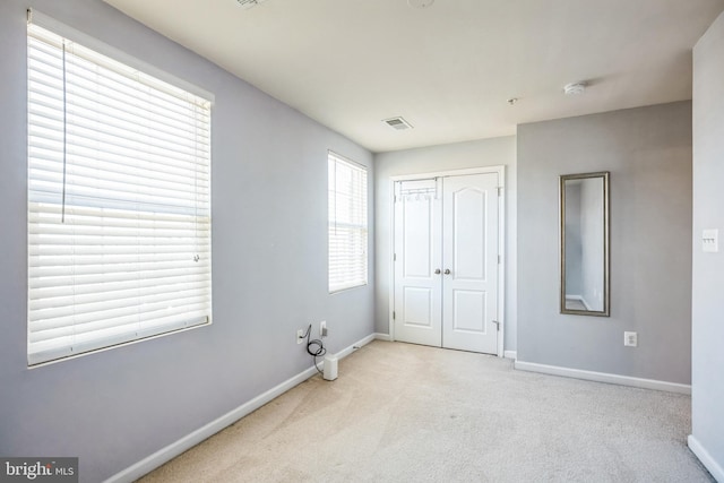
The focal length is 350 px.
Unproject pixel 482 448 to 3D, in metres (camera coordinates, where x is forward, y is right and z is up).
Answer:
(2.22, 0.78, -1.33)

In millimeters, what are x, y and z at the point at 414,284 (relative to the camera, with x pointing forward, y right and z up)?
(4555, 694, -567)

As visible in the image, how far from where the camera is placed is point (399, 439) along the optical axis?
7.63ft

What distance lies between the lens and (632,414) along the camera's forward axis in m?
2.65

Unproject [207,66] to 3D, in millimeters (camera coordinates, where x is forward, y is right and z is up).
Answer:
(2359, -1055, 1198)

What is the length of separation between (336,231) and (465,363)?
6.72ft

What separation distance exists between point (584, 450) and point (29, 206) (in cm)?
332

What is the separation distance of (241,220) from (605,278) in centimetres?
333

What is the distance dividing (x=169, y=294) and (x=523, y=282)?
324 cm

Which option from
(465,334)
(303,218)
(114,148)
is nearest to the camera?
(114,148)

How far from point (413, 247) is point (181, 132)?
307 cm

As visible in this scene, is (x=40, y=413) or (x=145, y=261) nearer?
(x=40, y=413)

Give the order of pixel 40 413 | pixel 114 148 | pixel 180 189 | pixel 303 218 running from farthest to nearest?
pixel 303 218 → pixel 180 189 → pixel 114 148 → pixel 40 413

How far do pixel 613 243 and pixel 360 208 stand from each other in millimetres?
2732

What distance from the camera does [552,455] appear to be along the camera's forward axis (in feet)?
7.07

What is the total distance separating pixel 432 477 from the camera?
76.7 inches

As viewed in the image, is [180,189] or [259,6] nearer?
[259,6]

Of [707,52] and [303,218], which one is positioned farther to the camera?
[303,218]

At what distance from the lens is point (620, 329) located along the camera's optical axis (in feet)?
10.6

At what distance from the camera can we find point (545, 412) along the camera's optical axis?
8.83 feet

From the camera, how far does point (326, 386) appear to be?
318 cm

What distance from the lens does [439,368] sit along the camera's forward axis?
12.0ft

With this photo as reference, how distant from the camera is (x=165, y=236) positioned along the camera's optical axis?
211 cm
